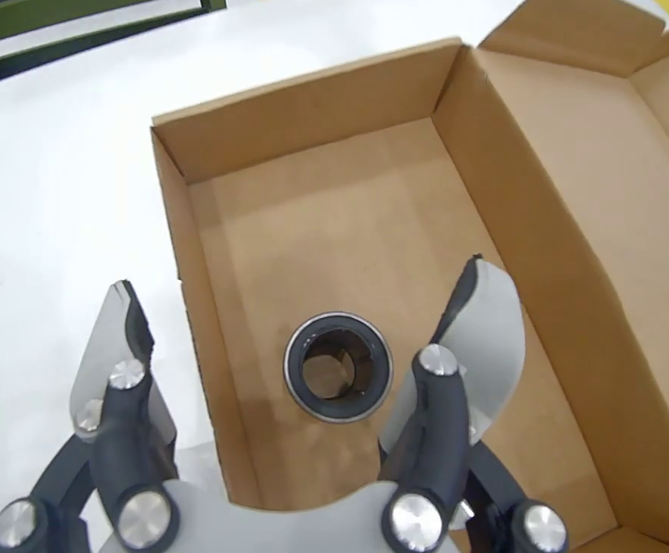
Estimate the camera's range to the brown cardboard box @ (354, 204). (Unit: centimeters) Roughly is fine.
27
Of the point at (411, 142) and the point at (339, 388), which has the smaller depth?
point at (339, 388)
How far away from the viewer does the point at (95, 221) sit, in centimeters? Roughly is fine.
26
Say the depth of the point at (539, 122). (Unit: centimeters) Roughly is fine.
23
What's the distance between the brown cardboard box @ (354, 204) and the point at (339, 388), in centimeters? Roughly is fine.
13
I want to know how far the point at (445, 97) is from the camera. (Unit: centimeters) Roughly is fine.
27
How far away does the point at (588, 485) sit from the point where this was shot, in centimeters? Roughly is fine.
22
